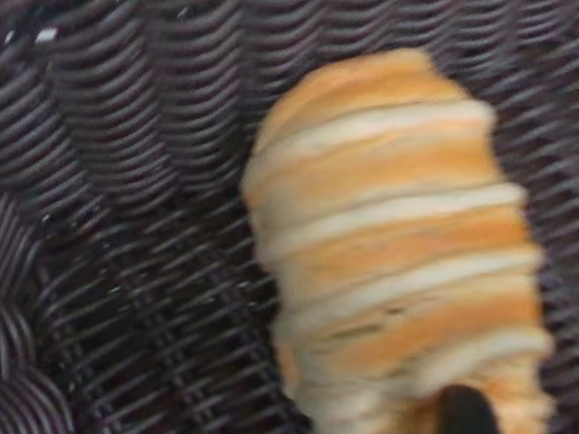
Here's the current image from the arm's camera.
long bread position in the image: (396,293)
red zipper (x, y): not in frame
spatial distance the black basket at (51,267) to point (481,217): 12.1 cm
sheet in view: no
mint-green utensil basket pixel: not in view
